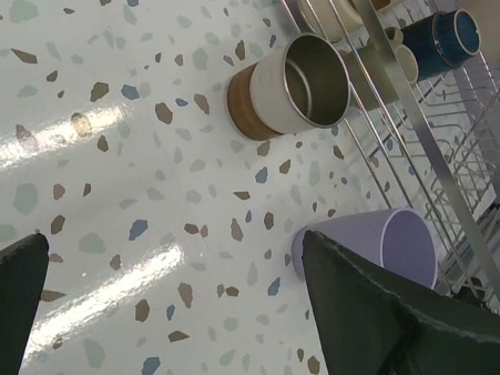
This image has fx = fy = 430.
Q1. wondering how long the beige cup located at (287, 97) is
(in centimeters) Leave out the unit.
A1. 10.4

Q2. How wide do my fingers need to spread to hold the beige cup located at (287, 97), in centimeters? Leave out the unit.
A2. 6.6

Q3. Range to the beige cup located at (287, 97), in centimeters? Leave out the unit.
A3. 32.2

